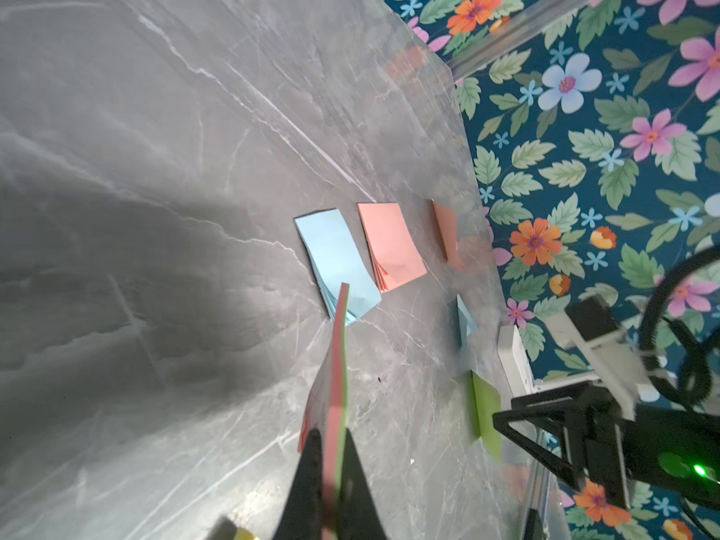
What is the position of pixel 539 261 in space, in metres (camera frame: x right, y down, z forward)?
(0.364, -0.017, 0.652)

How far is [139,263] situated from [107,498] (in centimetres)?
8.3

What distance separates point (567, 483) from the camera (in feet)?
0.835

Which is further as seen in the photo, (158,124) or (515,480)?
(515,480)

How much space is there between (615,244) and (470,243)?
28.5cm

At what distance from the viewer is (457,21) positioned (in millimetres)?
538

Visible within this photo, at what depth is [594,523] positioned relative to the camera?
0.667m

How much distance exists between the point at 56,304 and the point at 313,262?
12.9cm

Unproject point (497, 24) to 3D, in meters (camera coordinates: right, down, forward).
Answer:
(0.245, -0.416, 0.571)

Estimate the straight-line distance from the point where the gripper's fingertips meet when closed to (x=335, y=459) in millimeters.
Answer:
25

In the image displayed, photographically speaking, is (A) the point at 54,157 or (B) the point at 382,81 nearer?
(A) the point at 54,157

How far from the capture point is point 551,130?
60.3 centimetres

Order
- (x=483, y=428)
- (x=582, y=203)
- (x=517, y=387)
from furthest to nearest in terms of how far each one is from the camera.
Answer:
1. (x=582, y=203)
2. (x=517, y=387)
3. (x=483, y=428)

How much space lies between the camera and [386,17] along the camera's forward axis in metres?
0.414

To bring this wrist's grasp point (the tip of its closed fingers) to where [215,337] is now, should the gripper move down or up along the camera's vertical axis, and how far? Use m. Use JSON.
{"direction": "up", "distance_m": 0.020}

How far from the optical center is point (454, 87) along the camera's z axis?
0.632 m

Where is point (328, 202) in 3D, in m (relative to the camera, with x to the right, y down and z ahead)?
(-0.026, -0.049, 0.234)

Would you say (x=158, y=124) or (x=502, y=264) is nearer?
(x=158, y=124)

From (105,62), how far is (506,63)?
2.288 feet

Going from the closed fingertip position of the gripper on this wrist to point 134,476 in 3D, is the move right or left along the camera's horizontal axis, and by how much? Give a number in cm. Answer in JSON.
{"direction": "left", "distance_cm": 7.8}

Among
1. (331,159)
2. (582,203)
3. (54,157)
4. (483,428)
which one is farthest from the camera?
(582,203)

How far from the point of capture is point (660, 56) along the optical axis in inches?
20.13

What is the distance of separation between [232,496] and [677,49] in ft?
2.518

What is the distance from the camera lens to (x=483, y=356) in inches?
18.09

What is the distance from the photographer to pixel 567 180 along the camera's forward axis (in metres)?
0.605

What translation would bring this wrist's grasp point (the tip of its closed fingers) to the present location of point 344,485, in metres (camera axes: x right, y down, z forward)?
(0.004, -0.004, -0.024)

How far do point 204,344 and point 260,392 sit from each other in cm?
4.0
